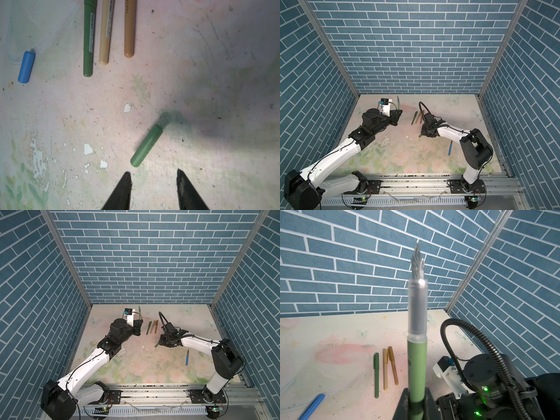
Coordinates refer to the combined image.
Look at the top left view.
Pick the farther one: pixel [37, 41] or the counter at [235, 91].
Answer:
Pixel [37, 41] sits farther back.
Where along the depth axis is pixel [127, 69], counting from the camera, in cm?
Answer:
It's 15.1 cm away.
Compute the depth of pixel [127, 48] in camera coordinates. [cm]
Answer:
That's 14.0 cm.
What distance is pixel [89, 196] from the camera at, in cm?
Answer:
Roughly 20.7 cm.
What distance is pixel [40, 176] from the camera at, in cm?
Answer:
Approximately 27.2 cm.
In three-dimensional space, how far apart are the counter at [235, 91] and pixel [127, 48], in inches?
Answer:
Just about 4.7 in.
